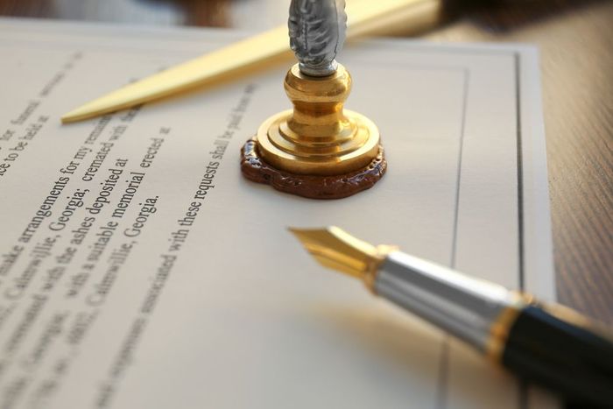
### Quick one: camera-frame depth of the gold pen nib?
23.7 cm

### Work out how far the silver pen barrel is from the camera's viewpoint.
22.3 cm

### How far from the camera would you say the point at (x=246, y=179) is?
28.0 cm

